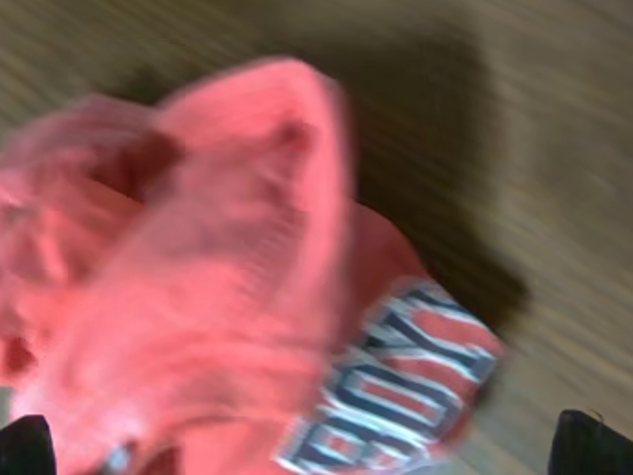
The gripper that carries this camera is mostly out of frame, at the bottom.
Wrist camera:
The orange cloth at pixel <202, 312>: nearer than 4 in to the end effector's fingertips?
Yes

